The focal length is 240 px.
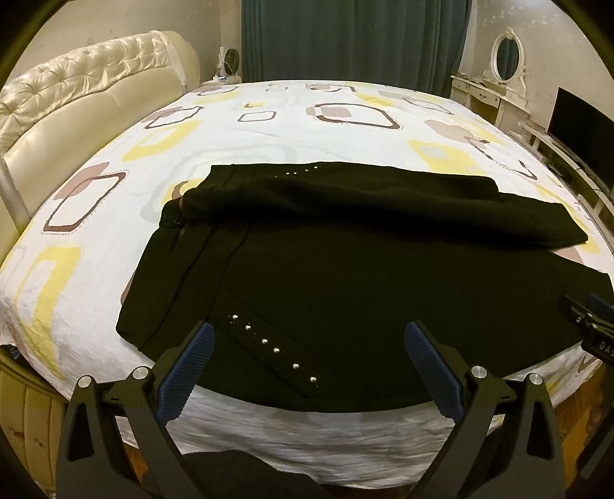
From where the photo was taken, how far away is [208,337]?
0.329 ft

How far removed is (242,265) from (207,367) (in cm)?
9.9

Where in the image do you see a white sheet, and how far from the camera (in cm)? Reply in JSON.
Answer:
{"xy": [268, 127], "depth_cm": 51.3}

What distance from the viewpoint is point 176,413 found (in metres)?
0.061

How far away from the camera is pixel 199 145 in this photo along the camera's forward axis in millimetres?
458

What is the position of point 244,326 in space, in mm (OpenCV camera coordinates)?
(-51, 55, 176)

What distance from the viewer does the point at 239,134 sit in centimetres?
48.5

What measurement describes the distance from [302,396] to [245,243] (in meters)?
0.155

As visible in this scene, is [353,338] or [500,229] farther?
[500,229]

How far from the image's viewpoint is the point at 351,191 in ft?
0.797

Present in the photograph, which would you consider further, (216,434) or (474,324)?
(474,324)

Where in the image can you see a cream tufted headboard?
(77, 103)

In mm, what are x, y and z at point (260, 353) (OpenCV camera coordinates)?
(-36, 72, 162)

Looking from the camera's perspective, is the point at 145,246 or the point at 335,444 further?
the point at 145,246

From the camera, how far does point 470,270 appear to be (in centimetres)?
21.3

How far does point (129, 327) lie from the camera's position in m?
0.165

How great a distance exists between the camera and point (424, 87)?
2.183 metres

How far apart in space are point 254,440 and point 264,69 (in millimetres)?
3169
